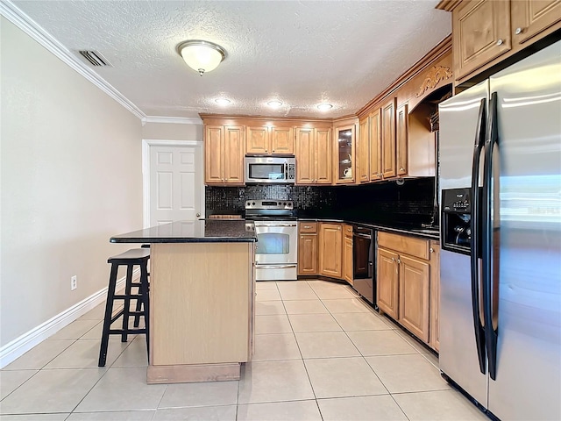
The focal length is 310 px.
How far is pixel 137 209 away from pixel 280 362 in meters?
3.14

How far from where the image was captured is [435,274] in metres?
2.08

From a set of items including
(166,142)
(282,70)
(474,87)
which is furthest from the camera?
(166,142)

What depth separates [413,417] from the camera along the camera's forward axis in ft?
5.02

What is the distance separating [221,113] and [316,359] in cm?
340

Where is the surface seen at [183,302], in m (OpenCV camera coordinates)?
(-0.57, 0.54, 1.79)

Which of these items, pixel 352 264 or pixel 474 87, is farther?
pixel 352 264

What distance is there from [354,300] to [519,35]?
274 cm

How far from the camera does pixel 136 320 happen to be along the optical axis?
8.16 feet

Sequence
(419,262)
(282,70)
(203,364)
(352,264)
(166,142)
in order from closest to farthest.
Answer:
1. (203,364)
2. (419,262)
3. (282,70)
4. (352,264)
5. (166,142)

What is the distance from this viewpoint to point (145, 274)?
2.06 meters

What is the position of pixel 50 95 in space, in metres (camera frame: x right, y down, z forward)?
(-1.85, -0.93, 2.46)

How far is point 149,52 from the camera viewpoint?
8.39 ft

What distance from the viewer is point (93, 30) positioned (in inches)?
88.2

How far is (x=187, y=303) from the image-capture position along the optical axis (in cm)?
180

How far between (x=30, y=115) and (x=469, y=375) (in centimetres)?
328

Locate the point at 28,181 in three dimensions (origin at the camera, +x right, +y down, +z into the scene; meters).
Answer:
(-1.82, -0.21, 2.21)

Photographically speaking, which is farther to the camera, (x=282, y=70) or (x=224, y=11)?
(x=282, y=70)

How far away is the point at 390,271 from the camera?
107 inches

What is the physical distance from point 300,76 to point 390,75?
0.89 meters

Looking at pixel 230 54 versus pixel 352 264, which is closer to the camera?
pixel 230 54

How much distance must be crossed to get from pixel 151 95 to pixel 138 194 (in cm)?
143

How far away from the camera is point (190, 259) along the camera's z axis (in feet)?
5.87
